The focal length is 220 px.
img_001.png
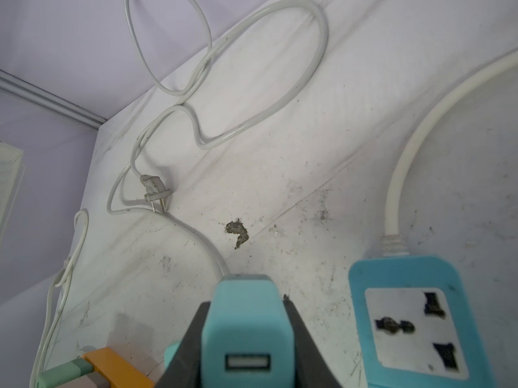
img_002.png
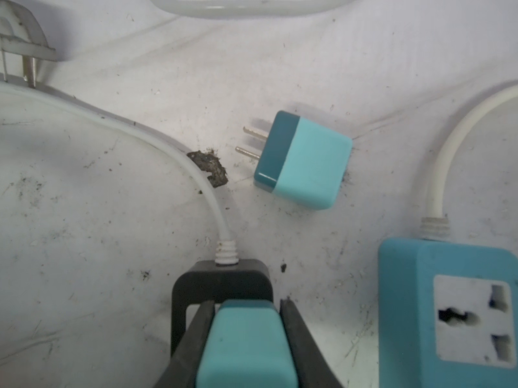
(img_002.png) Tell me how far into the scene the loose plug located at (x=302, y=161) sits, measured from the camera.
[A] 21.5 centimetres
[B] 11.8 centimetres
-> [B] 11.8 centimetres
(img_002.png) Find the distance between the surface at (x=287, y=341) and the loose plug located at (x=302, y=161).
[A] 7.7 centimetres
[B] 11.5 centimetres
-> [A] 7.7 centimetres
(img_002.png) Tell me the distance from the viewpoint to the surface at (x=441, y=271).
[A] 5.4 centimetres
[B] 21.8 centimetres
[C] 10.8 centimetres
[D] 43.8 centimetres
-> [C] 10.8 centimetres
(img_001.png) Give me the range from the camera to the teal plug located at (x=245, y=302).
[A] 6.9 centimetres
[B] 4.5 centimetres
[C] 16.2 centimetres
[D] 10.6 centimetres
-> [A] 6.9 centimetres
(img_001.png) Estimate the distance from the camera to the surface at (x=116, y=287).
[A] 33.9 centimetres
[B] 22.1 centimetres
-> [A] 33.9 centimetres
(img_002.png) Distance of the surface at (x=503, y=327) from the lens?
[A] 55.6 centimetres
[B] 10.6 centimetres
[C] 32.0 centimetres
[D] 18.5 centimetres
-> [B] 10.6 centimetres
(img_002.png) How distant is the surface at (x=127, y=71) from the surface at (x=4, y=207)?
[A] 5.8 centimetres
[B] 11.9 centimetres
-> [B] 11.9 centimetres
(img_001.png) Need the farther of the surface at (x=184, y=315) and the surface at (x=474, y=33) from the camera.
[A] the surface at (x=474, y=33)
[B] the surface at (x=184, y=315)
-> [B] the surface at (x=184, y=315)
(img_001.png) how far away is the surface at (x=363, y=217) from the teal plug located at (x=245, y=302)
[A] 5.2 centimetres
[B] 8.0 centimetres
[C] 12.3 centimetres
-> [C] 12.3 centimetres
